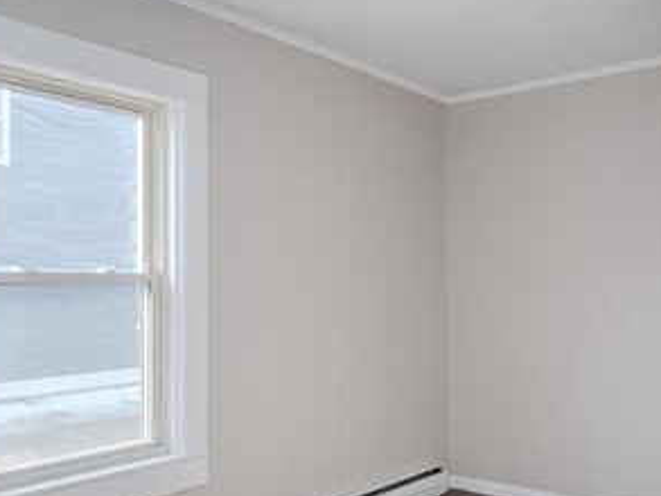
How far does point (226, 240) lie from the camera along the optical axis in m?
3.23

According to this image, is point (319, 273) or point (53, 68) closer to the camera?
point (53, 68)

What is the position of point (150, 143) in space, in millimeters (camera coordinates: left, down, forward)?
(750, -433, 3047)

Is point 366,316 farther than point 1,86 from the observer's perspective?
Yes

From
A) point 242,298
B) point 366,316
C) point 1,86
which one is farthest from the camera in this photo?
point 366,316

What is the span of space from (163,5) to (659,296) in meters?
2.85

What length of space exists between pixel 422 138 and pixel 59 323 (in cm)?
254

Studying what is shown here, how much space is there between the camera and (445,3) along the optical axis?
3091 mm

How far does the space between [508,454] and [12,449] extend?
2.85 meters

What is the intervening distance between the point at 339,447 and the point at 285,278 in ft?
3.25

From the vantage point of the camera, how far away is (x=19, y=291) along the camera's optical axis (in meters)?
2.61

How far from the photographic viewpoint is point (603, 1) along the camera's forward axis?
3.02 metres

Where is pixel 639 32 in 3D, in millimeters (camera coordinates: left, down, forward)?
(-1478, -1023, 3372)

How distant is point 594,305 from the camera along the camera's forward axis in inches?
156

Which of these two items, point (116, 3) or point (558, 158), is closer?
point (116, 3)

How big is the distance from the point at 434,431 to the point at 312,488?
3.74ft

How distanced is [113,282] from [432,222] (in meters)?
2.24

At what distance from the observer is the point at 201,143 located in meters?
3.12

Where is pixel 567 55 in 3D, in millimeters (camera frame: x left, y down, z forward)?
(-1246, -1005, 3719)

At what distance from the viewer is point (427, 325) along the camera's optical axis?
442 centimetres

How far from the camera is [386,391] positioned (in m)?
4.08

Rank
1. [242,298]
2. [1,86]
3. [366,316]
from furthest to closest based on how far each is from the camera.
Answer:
[366,316] > [242,298] > [1,86]

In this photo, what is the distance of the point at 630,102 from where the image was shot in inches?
152
